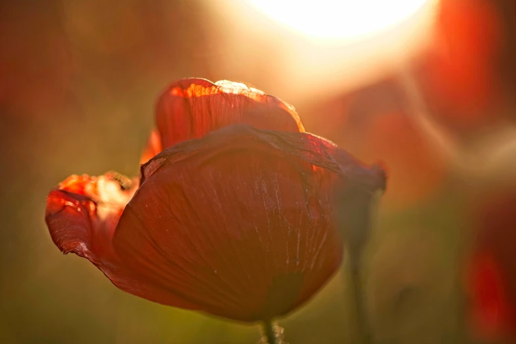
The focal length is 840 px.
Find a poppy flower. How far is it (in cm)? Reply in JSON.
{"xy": [216, 205], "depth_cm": 14.5}
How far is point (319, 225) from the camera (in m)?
0.151
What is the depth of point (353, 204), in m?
0.153
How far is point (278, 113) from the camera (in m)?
0.149
